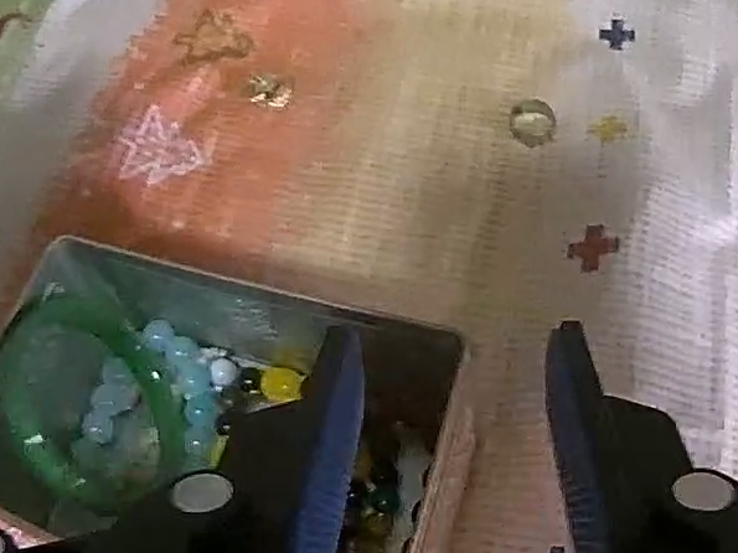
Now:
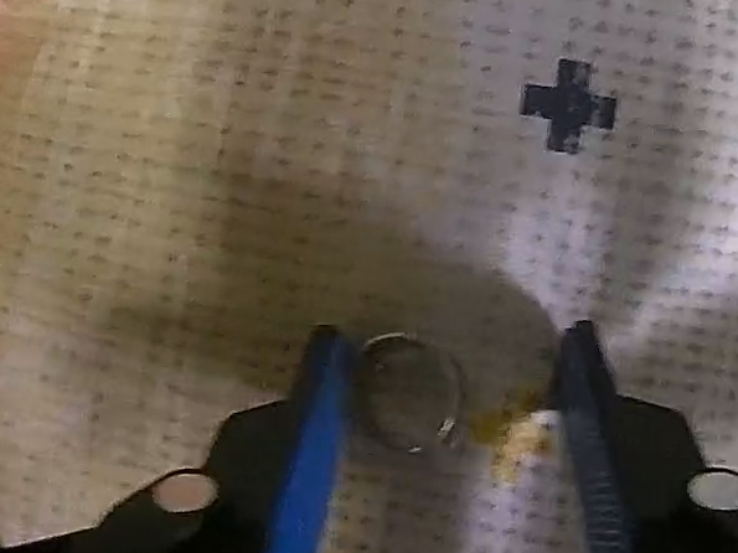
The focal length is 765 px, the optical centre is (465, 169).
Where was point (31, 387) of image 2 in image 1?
[403, 130]
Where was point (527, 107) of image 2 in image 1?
[600, 35]
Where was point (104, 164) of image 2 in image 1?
[435, 57]
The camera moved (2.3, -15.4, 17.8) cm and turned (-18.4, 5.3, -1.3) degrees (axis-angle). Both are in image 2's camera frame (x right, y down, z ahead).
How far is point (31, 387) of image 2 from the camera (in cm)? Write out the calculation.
In image 1: (403, 130)
Lens distortion: too large to triangulate
Depth by eye ≈ 11.4 cm
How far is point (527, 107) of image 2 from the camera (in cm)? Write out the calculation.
In image 1: (600, 35)
Lens distortion: small
With the camera's turn undone = (600, 35) rotated by (18.4, -5.3, 1.3) degrees = (545, -237)
Shift in y = -237 - 107 = -344 px
Pixels from centre = -237 - 169 = -406 px
Depth = (focal length × move down - pixels from centre × move ahead) / shift = (765 × (-15.4) - (-406) × 17.8) / (-344) = (-11781 - (-7226.8)) / (-344) = -4554.2 / (-344) = 13.2 cm
